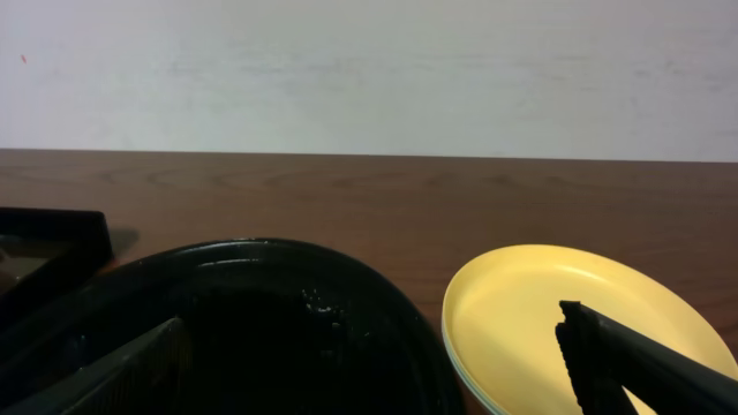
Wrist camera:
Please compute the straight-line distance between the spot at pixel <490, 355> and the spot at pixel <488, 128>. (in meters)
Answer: Somewhere around 0.395m.
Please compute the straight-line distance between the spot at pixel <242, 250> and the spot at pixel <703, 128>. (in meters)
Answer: Somewhere around 0.659m.
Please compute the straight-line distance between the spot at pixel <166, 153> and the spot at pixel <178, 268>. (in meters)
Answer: Somewhere around 0.374m.
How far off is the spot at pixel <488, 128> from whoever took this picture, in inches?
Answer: Around 22.8in.
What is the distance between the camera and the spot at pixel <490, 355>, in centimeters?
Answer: Its depth is about 27.5cm.
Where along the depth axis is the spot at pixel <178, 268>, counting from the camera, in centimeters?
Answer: Maybe 36.4cm.
